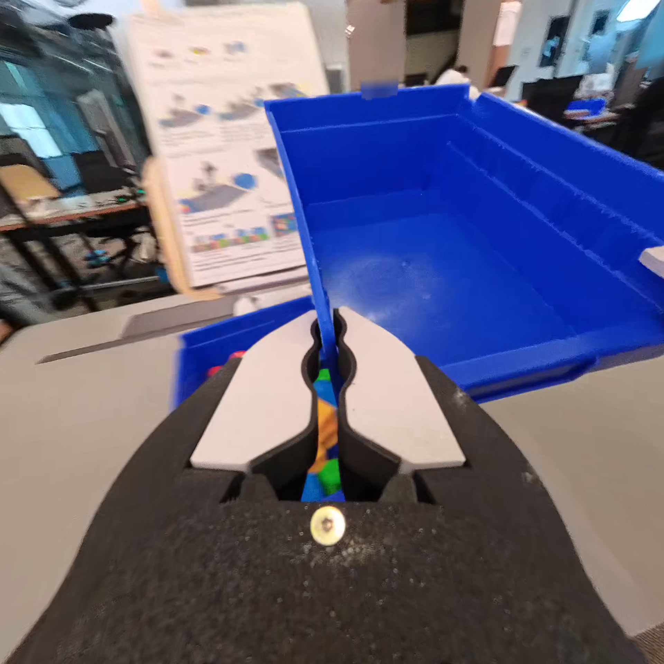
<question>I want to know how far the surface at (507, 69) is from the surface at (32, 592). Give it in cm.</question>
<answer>534.1</answer>
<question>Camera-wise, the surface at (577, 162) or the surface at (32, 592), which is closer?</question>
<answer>surface at (577, 162)</answer>
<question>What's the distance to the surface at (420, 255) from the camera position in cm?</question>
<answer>27.5</answer>
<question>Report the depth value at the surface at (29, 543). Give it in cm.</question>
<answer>30.8</answer>
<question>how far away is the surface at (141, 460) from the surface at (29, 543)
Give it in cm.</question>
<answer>43.3</answer>
